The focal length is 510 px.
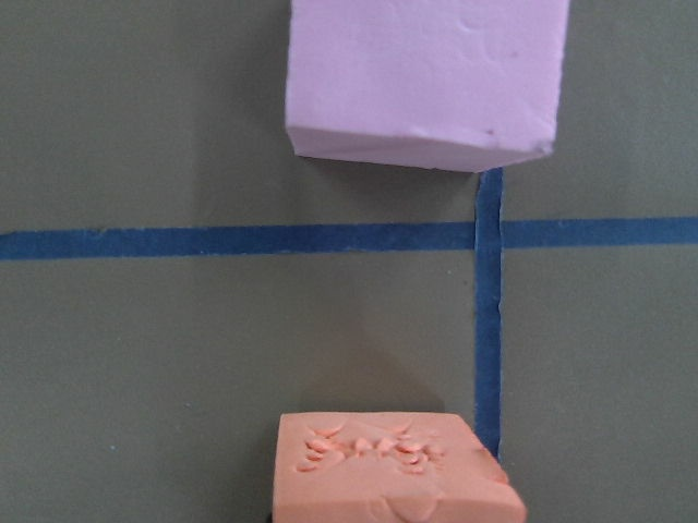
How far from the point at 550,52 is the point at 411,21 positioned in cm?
3.3

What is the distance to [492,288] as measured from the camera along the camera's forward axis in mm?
182

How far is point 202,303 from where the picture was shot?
6.94 inches

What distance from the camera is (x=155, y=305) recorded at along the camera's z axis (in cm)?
17.5

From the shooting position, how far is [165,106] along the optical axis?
0.554 feet

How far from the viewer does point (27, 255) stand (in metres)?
0.17

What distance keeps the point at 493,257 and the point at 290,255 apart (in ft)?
0.24

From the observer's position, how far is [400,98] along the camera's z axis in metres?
0.12

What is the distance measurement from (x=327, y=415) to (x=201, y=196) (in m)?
0.09

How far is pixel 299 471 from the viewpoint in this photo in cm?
13.4

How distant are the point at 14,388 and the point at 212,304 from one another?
75 millimetres

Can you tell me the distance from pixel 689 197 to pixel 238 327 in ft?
0.56

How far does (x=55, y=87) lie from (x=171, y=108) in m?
0.04

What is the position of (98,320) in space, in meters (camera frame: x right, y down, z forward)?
(-0.086, 0.020, 0.175)

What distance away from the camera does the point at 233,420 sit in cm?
18.1

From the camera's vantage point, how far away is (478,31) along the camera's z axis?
0.12 m

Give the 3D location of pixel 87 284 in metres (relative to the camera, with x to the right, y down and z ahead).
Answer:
(-0.089, 0.007, 0.173)

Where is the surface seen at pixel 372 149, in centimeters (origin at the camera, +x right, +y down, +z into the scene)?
(0.6, -3.1, 13.8)
